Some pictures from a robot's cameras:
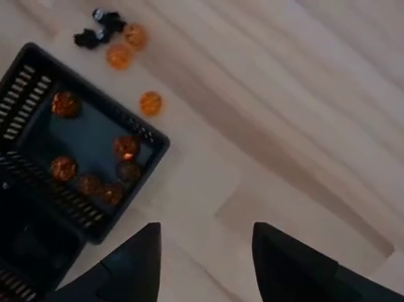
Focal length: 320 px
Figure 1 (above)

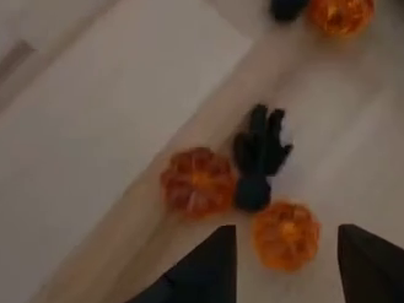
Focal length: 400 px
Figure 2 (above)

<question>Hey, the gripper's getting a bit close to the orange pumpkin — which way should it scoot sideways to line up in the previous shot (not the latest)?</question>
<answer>left</answer>
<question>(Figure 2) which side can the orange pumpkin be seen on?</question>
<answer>right</answer>
